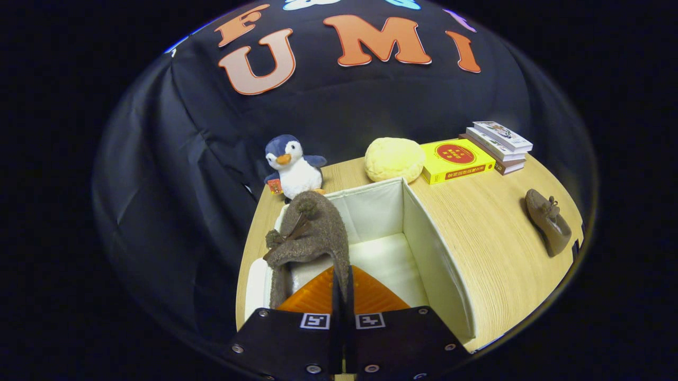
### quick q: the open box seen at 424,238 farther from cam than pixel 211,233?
No

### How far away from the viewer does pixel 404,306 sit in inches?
3.0

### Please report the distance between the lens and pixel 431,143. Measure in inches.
21.1

